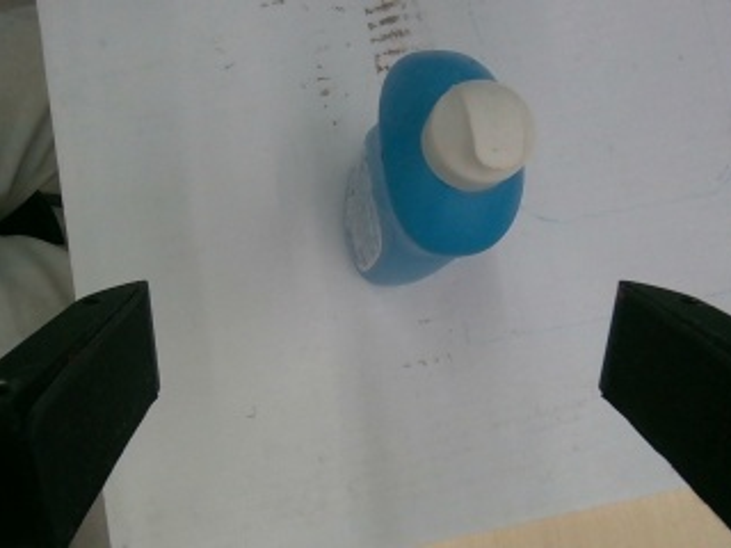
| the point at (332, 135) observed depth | 34.0 cm |
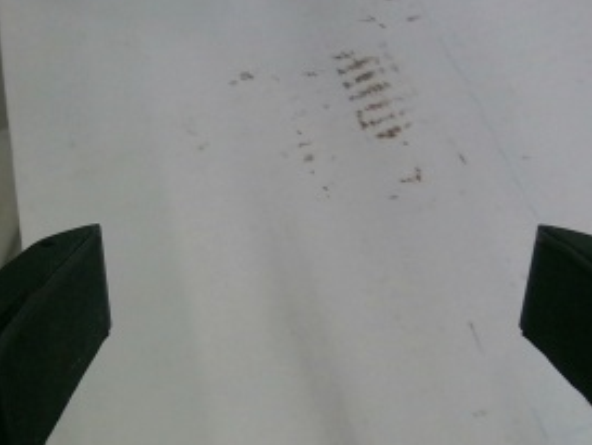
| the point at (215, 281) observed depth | 27.0 cm |
